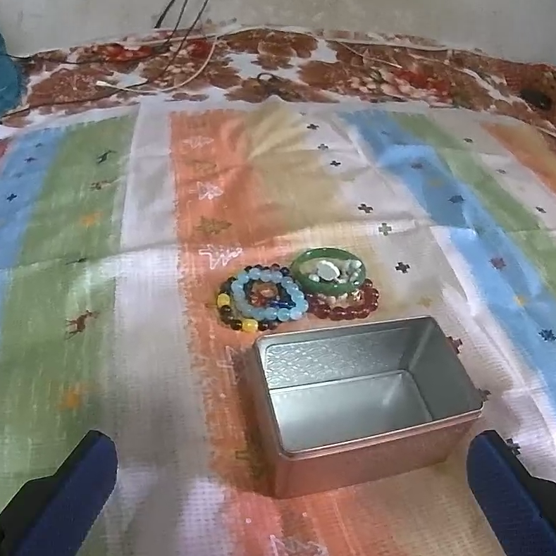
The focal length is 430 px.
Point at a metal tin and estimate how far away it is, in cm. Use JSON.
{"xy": [359, 403], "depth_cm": 32.9}
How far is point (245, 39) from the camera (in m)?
0.88
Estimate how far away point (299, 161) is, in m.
0.58
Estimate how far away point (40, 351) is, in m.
0.33
